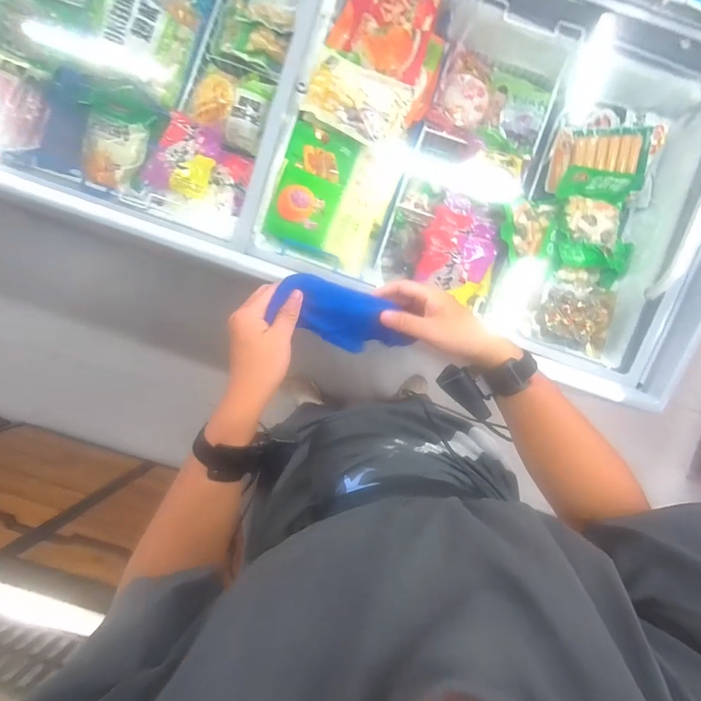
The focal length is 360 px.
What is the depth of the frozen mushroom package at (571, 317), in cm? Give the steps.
Endpoints: (539, 307), (609, 329)
Actual size ≈ 16.6 cm
Size in the image = √((609 - 539)² + (329 - 307)²) = 73 px
Depth = focal length · actual size / size in the image = 360 · 16.6 / 73 = 81.9 cm
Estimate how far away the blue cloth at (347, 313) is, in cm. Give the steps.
Endpoints: (273, 294), (413, 341)
Actual size ≈ 16.5 cm
Size in the image = √((413 - 273)² + (341 - 294)²) = 148 px
Depth = focal length · actual size / size in the image = 360 · 16.5 / 148 = 40.1 cm
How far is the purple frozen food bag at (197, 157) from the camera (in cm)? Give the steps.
Endpoints: (153, 150), (245, 195)
Actual size ≈ 24.4 cm
Size in the image = √((245 - 153)² + (195 - 150)²) = 102 px
Depth = focal length · actual size / size in the image = 360 · 24.4 / 102 = 86.1 cm
